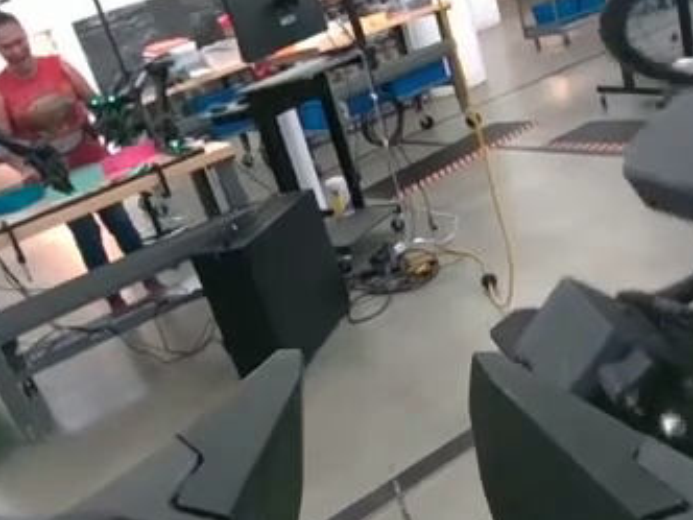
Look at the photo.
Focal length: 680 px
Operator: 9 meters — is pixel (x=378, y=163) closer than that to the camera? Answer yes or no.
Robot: yes
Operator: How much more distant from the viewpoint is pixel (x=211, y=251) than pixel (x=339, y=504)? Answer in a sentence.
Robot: It's 0.53 meters farther away.
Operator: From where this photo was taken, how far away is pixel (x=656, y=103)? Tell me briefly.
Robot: Maybe 4.37 meters.
